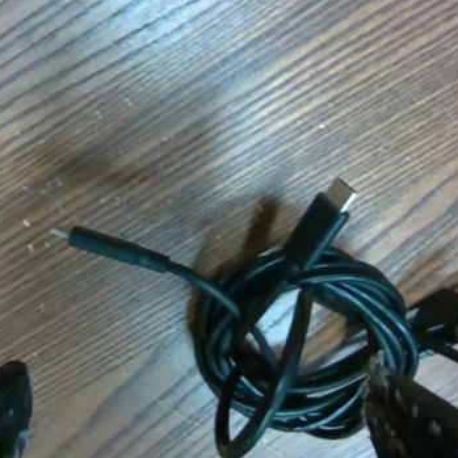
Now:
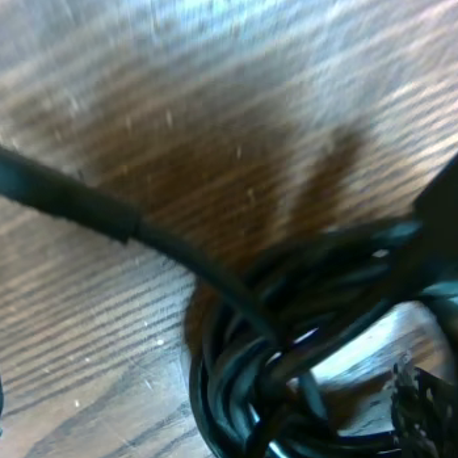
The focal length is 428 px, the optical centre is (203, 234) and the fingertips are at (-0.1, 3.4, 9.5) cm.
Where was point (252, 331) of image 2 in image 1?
[226, 313]
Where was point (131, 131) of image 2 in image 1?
[151, 210]
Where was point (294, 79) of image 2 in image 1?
[235, 175]
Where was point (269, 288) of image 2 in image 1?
[233, 290]
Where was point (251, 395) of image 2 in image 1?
[229, 350]
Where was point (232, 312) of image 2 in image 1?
[215, 306]
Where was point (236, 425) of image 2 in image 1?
[222, 369]
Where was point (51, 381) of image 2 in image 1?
[107, 362]
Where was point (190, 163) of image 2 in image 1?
[185, 223]
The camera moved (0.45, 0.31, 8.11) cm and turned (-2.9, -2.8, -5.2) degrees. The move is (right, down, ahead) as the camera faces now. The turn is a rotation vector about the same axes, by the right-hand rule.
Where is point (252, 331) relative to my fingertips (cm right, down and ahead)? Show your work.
Same point in image 1: (226, 313)
Lens distortion: small
With the camera's turn undone = (226, 313) rotated by (2.9, 2.8, 5.2) degrees = (240, 294)
Disparity in y = 294 - 331 = -37 px
Pixels from centre = 294 - 234 = 60 px
Depth = (focal length * move down - pixels from centre * move ahead) / disparity = (428 * 0.31 - 60 * 8.11) / (-37) = (132.68 - 486.6) / (-37) = -353.92 / (-37) = 9.6 cm
Right of the camera = (x - centre x) * depth / focal length = (252 - 203) * 9.6 / 428 = 1.1 cm
Down from the camera = (y - centre y) * depth / focal length = (331 - 234) * 9.6 / 428 = 2.2 cm
From the fingertips = (right, down, depth) - fingertips = (1.1, 2.2, 9.6) - (-0.1, 3.4, 9.5) = (1.2, -1.2, 0.1) cm
Between the fingers? maybe
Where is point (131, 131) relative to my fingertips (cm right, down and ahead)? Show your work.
Same point in image 1: (151, 210)
Lens distortion: small
With the camera's turn undone = (151, 210) rotated by (2.9, 2.8, 5.2) degrees = (175, 185)
Disparity in y = 185 - 131 = 54 px
Pixels from centre = 185 - 234 = -49 px
Depth = (focal length * move down - pixels from centre * move ahead) / disparity = (428 * 0.31 - (-49) * 8.11) / 54 = (132.68 - (-397.39)) / 54 = 530.07 / 54 = 9.8 cm
Right of the camera = (x - centre x) * depth / focal length = (131 - 203) * 9.8 / 428 = -1.6 cm
Down from the camera = (y - centre y) * depth / focal length = (131 - 234) * 9.8 / 428 = -2.4 cm
From the fingertips = (right, down, depth) - fingertips = (-1.6, -2.4, 9.8) - (-0.1, 3.4, 9.5) = (-1.5, -5.8, 0.3) cm
Between the fingers? no
